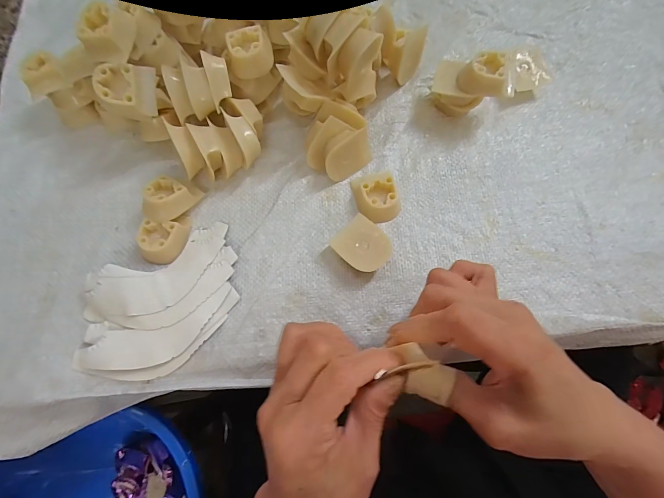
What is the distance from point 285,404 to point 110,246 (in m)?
0.22

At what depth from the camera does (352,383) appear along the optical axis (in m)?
0.15

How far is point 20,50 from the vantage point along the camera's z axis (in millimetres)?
336

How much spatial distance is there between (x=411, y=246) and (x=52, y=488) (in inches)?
23.28

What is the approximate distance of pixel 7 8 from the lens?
0.37 m

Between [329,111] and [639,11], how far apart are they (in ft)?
1.23

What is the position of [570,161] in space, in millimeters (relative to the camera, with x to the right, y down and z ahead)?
(221, -81, 294)

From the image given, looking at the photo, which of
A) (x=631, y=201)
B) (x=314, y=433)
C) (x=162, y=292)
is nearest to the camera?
(x=314, y=433)

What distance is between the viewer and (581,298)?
10.17 inches

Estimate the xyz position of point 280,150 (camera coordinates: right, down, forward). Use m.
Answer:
(-0.050, -0.095, 0.306)

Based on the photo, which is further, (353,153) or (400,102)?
(400,102)

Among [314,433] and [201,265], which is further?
[201,265]

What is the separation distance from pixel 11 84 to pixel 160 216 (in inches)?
9.23

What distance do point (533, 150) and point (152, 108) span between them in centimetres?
34.4

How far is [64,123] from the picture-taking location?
0.32 m

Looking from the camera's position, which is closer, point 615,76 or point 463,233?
point 463,233

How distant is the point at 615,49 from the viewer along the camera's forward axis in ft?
1.09

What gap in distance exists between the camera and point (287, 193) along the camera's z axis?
0.29 meters

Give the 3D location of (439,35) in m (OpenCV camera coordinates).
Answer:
(0.114, -0.227, 0.337)

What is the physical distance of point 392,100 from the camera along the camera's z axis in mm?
315

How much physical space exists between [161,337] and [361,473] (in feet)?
0.57

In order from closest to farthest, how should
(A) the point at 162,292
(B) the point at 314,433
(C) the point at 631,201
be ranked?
1. (B) the point at 314,433
2. (A) the point at 162,292
3. (C) the point at 631,201

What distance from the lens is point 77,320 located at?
25.6 cm
